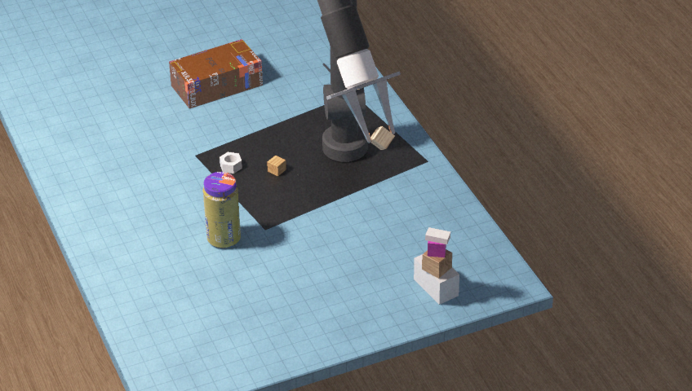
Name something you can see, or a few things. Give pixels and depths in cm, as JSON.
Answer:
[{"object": "block", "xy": [436, 285], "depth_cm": 309.2}]

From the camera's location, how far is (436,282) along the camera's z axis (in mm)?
3090

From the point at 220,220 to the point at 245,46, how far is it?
0.567 metres

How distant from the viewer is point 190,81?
3.535 metres

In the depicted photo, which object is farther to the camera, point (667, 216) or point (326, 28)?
point (667, 216)

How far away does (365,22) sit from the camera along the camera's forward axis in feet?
18.024

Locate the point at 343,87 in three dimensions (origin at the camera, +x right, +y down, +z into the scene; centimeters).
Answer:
(-0.5, -20.6, 333.3)

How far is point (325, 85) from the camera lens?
3366 millimetres

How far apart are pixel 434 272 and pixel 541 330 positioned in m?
1.387

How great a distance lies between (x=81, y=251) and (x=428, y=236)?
0.659 m

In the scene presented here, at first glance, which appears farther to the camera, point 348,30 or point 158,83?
point 158,83

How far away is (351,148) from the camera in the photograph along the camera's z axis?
340.8cm

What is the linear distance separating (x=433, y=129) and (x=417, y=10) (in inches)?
24.31

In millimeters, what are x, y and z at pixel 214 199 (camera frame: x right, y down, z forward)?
(-238, 8, 3158)

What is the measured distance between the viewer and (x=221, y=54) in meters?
3.609

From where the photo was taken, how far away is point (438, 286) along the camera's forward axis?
3088 mm

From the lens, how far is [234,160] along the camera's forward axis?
3.426m

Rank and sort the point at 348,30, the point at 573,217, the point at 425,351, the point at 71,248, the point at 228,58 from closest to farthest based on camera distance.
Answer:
the point at 348,30 < the point at 71,248 < the point at 228,58 < the point at 425,351 < the point at 573,217
